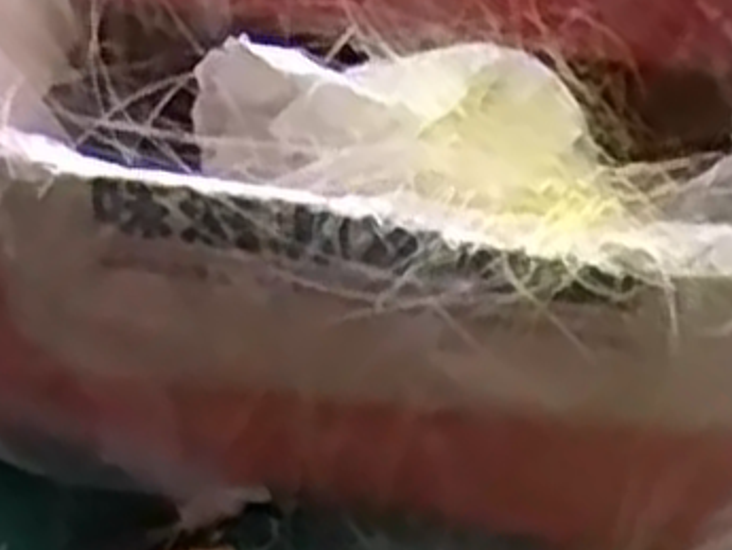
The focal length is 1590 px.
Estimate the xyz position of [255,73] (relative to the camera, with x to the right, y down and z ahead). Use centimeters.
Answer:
(-3.7, -6.7, 52.7)

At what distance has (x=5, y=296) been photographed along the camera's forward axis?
0.46m

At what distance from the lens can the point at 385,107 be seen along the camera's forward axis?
1.625 ft

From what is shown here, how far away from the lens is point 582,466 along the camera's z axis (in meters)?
0.43

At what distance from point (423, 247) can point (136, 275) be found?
86 millimetres

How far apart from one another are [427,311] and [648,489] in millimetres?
77

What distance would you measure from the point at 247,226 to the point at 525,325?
3.12 inches

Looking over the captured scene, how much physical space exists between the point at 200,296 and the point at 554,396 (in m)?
0.10

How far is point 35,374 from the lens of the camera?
18.39 inches

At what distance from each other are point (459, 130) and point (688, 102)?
77 mm

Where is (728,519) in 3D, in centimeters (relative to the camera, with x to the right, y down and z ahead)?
(9.3, 6.3, 43.0)

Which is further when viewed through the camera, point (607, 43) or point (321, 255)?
point (607, 43)

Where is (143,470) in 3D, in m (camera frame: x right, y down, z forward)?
(-0.067, 0.059, 0.481)

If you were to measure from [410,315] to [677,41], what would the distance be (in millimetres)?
168

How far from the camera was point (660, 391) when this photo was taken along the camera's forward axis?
1.369 ft

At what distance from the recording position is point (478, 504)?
17.27 inches

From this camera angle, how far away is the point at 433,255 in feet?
1.35

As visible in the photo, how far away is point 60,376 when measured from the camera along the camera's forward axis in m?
0.46

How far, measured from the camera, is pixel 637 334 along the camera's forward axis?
41.3 cm
